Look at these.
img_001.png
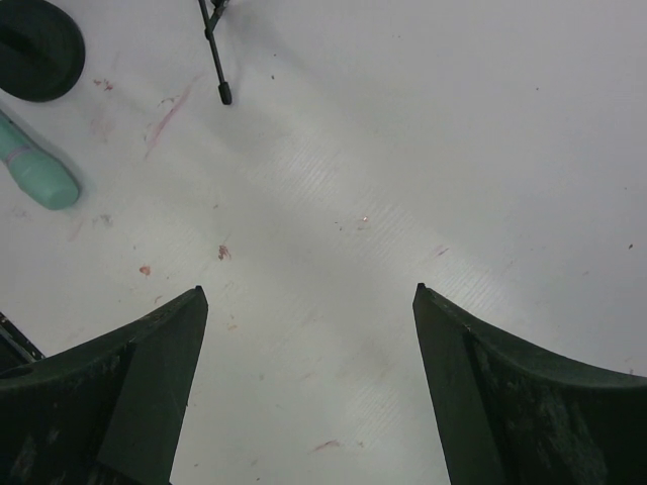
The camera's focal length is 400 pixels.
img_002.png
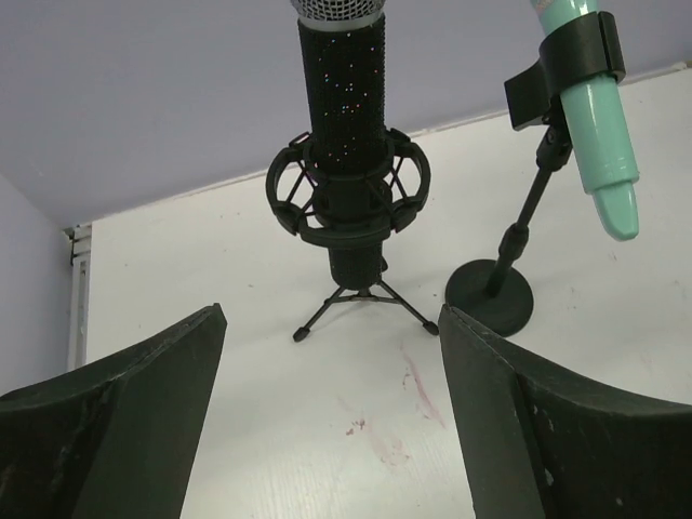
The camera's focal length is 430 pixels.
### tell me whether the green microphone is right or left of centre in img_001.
Left

